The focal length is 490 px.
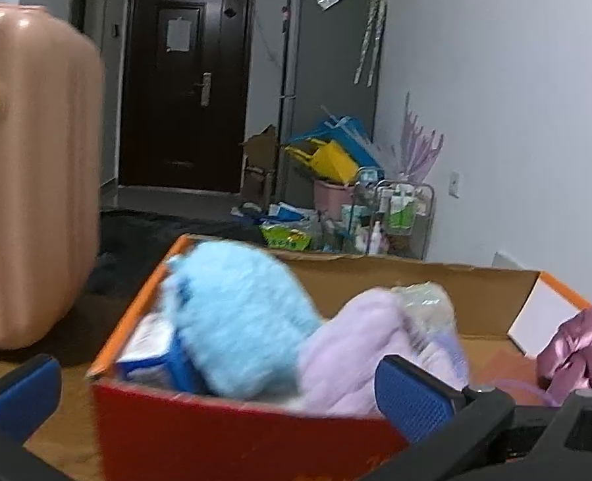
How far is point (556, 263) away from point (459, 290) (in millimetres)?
853

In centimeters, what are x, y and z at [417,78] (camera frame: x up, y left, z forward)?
(73.2, -57.6, 213.7)

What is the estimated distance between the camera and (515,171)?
132.1 cm

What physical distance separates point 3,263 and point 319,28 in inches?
106.49

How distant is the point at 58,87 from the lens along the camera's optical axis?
0.263 m

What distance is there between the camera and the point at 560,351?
266 mm

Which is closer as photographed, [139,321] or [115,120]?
[139,321]

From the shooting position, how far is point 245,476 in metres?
0.194

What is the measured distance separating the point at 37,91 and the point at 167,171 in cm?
441.0

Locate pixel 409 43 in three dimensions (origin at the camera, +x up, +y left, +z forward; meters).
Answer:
(0.956, -0.584, 2.247)

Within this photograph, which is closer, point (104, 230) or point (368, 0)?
point (104, 230)

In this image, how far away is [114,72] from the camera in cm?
394.3

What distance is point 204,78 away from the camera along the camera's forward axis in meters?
4.278

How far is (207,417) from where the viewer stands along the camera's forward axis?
7.19 inches

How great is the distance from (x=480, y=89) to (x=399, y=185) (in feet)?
1.669

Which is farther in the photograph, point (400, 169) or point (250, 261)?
point (400, 169)

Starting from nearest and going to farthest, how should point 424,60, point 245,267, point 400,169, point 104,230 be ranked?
point 245,267, point 104,230, point 424,60, point 400,169

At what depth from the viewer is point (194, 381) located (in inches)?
8.44

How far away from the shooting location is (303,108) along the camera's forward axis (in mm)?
2764

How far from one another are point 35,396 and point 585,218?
1.160 metres

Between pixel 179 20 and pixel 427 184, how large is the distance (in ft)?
10.494

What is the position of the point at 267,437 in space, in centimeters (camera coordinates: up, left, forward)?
(-7.9, 1.0, 18.6)

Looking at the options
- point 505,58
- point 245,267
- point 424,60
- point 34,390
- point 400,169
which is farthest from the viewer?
point 400,169
